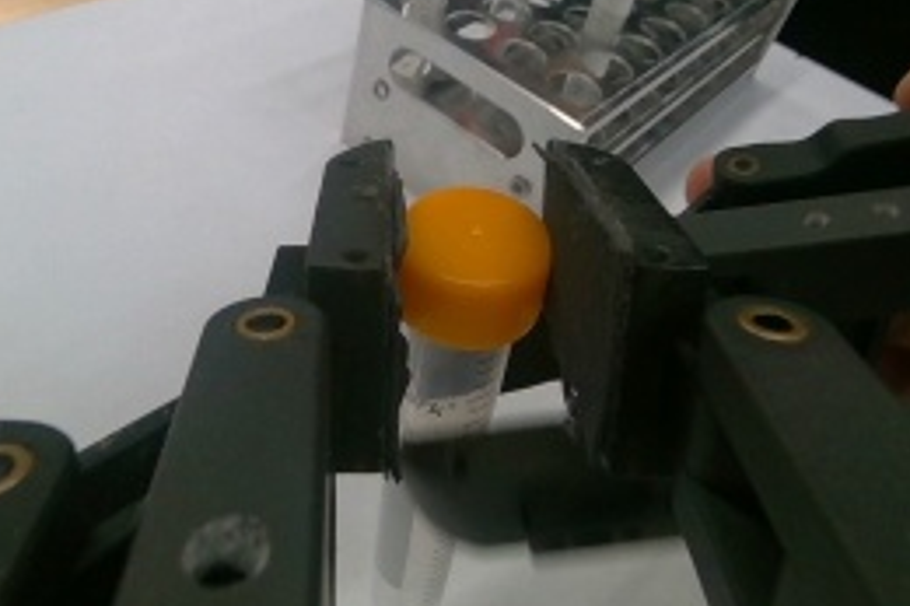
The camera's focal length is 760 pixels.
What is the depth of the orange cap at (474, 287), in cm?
9.1
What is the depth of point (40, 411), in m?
0.224
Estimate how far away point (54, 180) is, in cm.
29.4
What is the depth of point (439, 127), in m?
0.296
